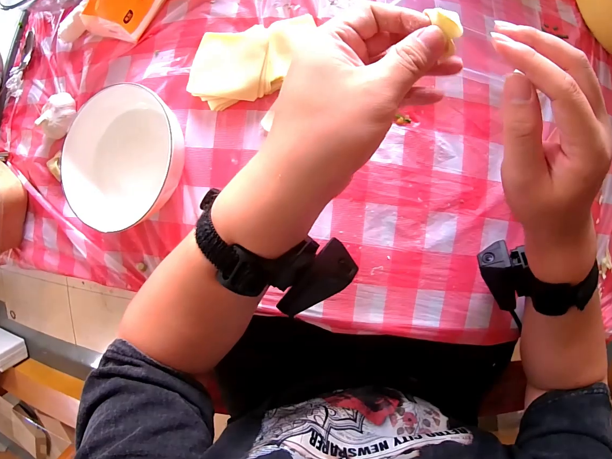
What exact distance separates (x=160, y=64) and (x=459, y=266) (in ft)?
1.20

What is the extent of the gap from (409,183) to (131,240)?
0.939 feet

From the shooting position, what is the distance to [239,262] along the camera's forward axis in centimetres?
20.2

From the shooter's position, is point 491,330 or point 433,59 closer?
point 433,59

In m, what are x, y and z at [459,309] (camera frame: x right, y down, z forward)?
(0.154, 0.079, 0.298)

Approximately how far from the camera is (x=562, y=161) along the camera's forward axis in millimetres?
140

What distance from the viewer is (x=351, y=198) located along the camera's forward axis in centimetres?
29.5

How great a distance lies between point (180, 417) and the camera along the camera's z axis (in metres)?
0.22

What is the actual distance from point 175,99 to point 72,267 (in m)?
0.23

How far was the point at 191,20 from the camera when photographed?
28.4 centimetres

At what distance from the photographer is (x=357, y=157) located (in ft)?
0.56

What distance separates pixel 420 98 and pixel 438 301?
195 mm

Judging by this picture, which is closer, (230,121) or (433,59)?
(433,59)

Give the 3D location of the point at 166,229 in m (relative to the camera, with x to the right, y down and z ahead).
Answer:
(-0.141, -0.001, 0.313)

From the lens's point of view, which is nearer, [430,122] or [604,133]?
[604,133]

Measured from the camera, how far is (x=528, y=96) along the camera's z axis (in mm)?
133

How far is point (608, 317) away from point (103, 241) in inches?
24.43

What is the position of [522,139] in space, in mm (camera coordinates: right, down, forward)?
(114, -50, 143)

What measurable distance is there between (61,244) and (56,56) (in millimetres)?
245

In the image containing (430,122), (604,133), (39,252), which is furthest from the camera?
(39,252)

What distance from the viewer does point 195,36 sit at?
28.7cm

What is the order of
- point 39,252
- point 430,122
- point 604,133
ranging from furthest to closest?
point 39,252
point 430,122
point 604,133

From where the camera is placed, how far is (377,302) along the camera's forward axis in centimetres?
30.6
